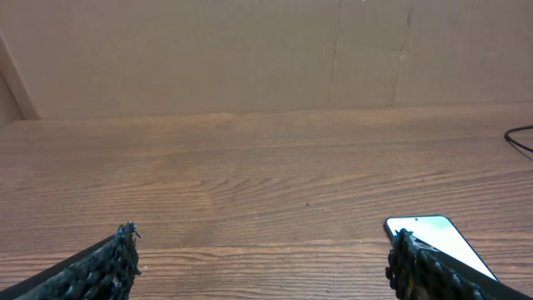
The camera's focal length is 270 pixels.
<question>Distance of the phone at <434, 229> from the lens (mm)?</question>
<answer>299</answer>
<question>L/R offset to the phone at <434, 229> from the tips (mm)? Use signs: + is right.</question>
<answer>187</answer>
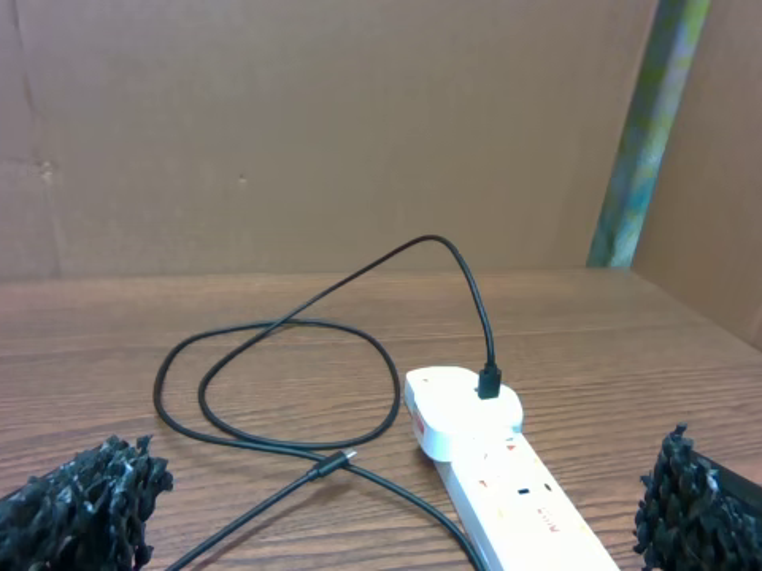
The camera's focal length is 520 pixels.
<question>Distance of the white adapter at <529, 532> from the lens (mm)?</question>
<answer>279</answer>
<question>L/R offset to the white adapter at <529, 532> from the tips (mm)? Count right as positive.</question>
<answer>68</answer>
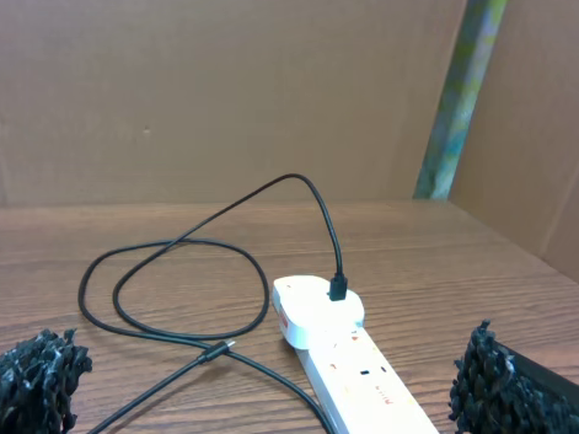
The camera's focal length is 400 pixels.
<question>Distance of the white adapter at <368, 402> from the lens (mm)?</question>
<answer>280</answer>
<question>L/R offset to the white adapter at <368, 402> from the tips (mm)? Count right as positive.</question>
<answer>68</answer>
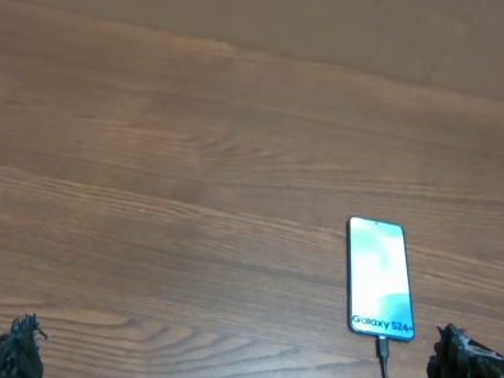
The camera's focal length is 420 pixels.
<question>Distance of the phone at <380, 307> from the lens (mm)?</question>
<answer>482</answer>
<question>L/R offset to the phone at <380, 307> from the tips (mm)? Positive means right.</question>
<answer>163</answer>
